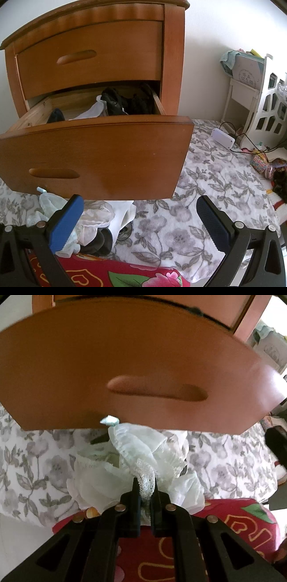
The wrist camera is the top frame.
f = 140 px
Compare the depth of the white power strip at (224,138) and the floral grey-and-white sheet at (203,187). Which is farther?
=> the white power strip
how far is it the floral grey-and-white sheet at (203,187) to the white power strip at (224,138)
Use m. No need to be exact.
=> about 0.28 metres
Is point (187,69) nearer the camera than point (178,243), or is it the reverse?
=> point (178,243)
Taking depth into account, what's the distance between point (78,182) and point (84,159)? Use m. No need to be exact.
=> about 0.06 metres
how far is point (178,243) from point (223,176) in real life
Use m. No need to be exact.
=> about 0.28 metres
